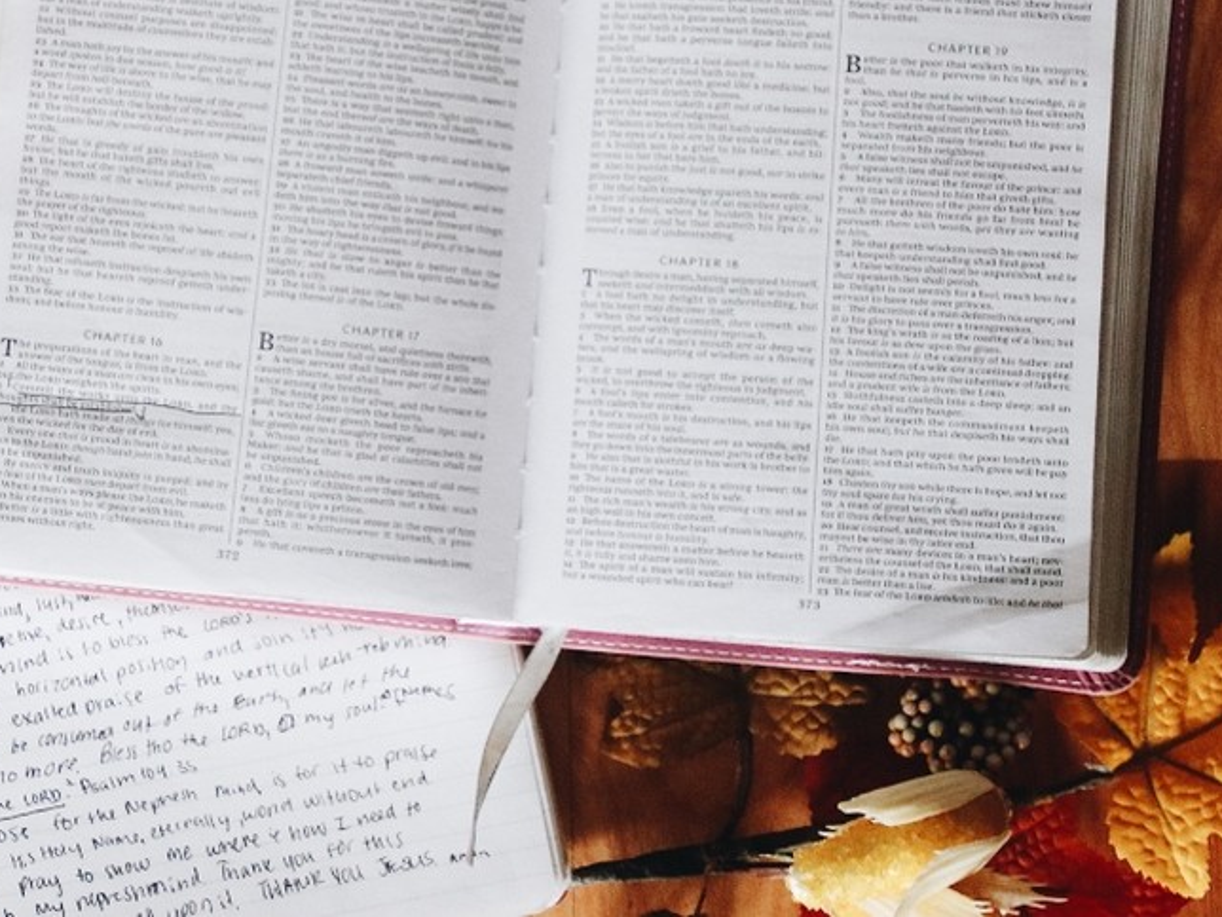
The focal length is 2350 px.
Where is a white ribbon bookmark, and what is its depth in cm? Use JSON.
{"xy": [511, 722], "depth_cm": 51.5}
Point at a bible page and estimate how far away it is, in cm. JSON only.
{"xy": [830, 188], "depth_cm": 51.1}
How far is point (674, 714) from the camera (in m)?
0.527
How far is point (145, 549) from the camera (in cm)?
51.0
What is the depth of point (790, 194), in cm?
51.1
